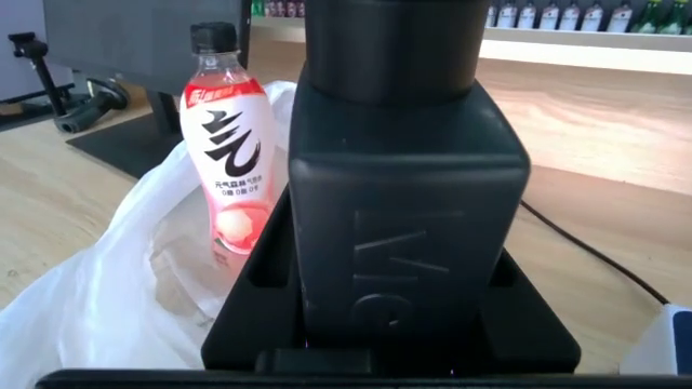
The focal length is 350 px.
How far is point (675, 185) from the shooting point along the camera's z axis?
442mm

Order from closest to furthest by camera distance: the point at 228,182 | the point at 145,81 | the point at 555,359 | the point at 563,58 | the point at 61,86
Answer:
the point at 555,359
the point at 228,182
the point at 563,58
the point at 145,81
the point at 61,86

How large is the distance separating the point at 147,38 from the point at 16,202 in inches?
9.89

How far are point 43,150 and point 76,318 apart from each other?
452 mm

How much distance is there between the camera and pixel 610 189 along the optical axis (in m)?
0.453

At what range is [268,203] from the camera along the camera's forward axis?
0.283m

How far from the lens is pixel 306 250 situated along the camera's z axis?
0.057 m

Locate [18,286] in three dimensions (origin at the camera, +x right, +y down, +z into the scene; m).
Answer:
(-0.273, 0.079, 0.297)

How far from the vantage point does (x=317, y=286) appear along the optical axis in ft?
0.207

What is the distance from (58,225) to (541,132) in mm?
595

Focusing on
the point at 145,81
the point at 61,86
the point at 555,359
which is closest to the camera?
the point at 555,359

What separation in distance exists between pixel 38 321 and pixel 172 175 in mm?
126

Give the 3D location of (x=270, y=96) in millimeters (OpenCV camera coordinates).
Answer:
(-67, -88, 321)

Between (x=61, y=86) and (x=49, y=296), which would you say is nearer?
(x=49, y=296)

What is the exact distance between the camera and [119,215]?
0.876 feet

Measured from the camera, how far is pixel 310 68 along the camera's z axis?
0.203 ft

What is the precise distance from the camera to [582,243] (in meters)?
0.359

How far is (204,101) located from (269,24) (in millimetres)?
335

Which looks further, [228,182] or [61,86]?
[61,86]

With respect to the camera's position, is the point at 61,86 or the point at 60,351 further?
the point at 61,86

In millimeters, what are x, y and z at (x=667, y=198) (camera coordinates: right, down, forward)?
(399, 7, 434)

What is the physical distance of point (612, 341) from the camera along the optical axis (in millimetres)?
263

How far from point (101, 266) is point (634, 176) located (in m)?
0.593
